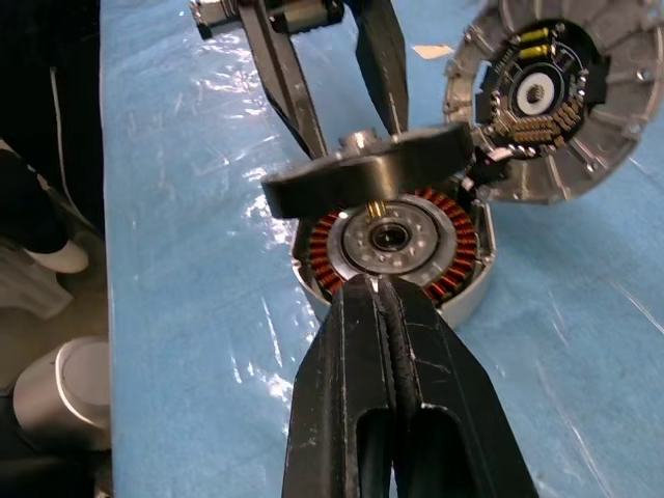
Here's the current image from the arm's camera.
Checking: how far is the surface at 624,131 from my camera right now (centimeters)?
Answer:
Approximately 13.7 cm
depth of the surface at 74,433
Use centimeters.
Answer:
Approximately 29.1 cm
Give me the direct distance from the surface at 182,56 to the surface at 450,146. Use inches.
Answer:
Approximately 15.9 in
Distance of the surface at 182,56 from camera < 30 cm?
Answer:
No
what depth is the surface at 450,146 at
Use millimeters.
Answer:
Approximately 109 mm
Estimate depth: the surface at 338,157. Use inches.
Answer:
Approximately 4.5 in
